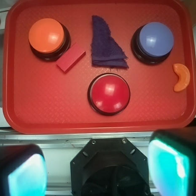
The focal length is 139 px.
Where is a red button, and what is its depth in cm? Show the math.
Position in the image: (109, 93)
Endpoints: (90, 103), (127, 85)
Apparent size = √((127 - 90)² + (103 - 85)²) = 41 px
Real size ≈ 7.7 cm
Depth = focal length × real size / apparent size = 139 × 7.7 / 41 = 26.1 cm
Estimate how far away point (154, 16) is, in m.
0.290
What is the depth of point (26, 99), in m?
0.280
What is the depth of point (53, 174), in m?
0.274
